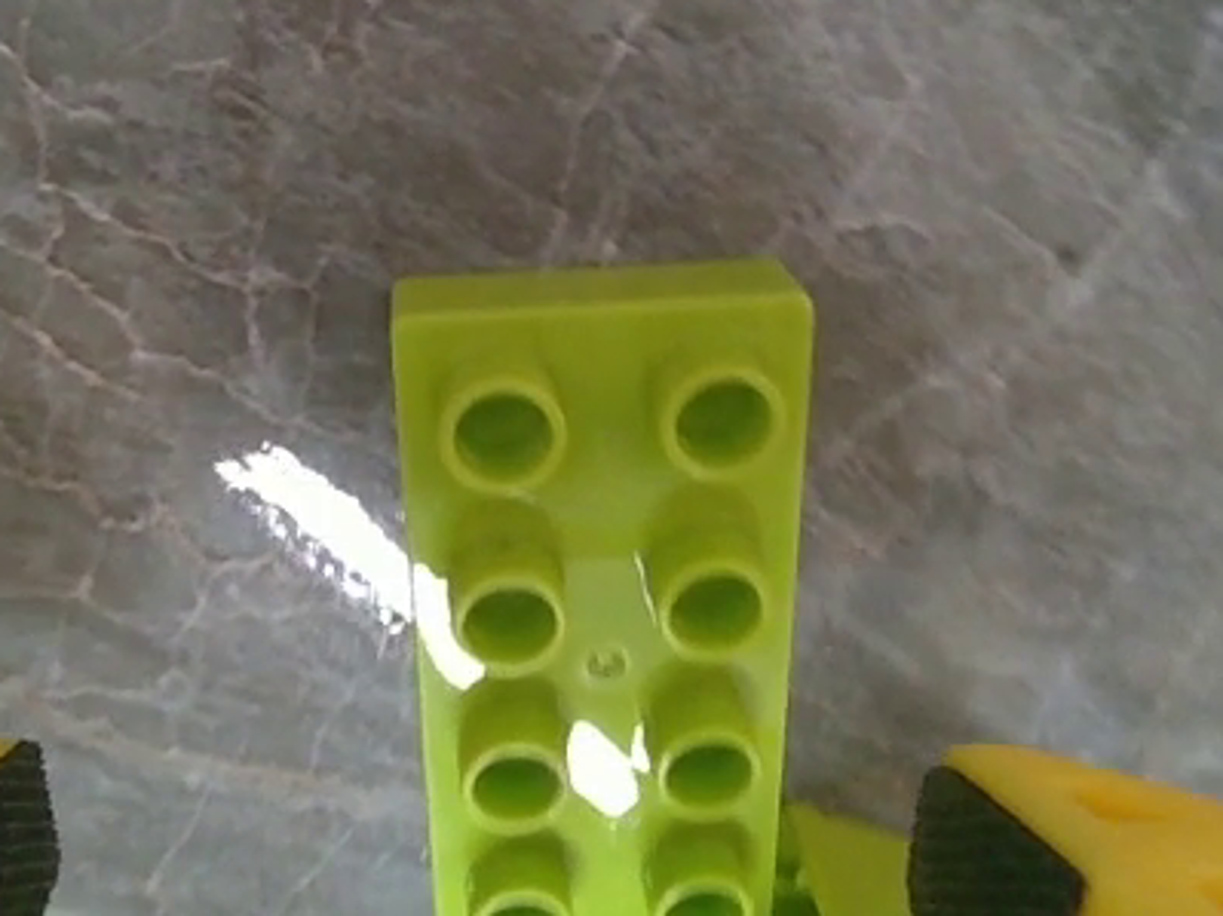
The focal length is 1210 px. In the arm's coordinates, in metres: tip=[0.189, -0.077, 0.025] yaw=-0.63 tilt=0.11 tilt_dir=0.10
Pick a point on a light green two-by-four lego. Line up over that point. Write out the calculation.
Light green two-by-four lego: at (605, 644)
Where the gripper would land: (476, 754)
Gap right in the image ≈ 0.011 m
Gap up in the image ≈ 0.008 m
Image right, in the arm's axes = (cos(yaw), sin(yaw)) = (cos(-0.63), sin(-0.63)) = (0.808, -0.589)
Image up, in the arm's axes = (-sin(yaw), cos(yaw)) = (0.589, 0.808)
Move = gap right · image right + gap up · image up = 0.011 · (0.808, -0.589) + 0.008 · (0.589, 0.808) = (0.014, 0.000) m
New position = tip + move = (0.189, -0.077) + (0.014, 0.000) = (0.203, -0.077) m
Distance to move = √(0.014² + 0.000²) = 0.014 m
Lined up before the move (within 0.02 m)? 0.014 < 0.02, so yes
